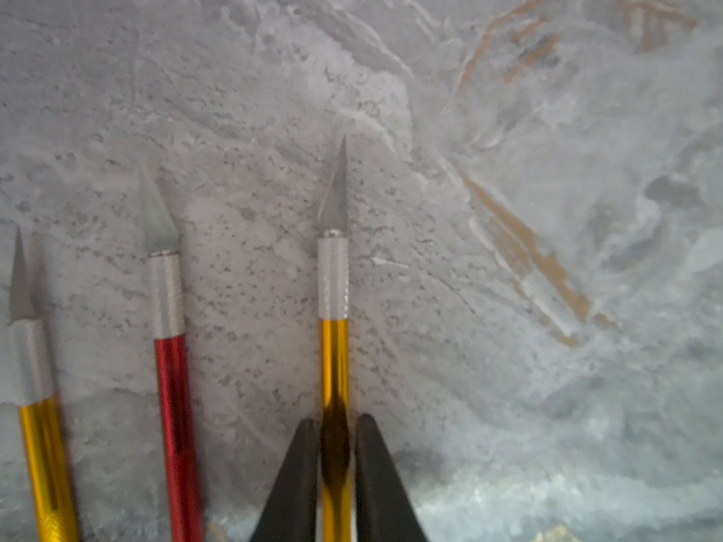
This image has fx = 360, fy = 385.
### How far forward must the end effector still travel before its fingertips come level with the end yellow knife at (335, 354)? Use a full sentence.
Counting only the direction the gripper points, the end yellow knife at (335, 354) is ahead of the jaw tips by 8 mm.

